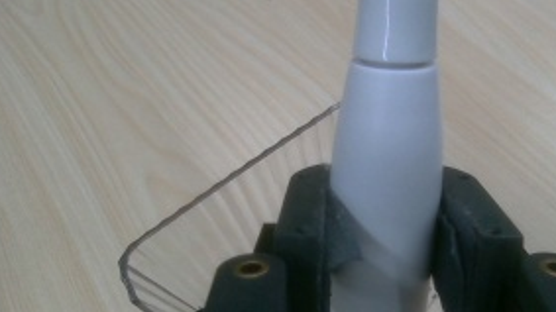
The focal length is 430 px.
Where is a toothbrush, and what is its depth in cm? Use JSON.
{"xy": [388, 140], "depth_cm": 8.2}
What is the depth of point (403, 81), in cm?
8.0
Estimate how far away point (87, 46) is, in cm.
32.3
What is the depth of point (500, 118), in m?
0.274
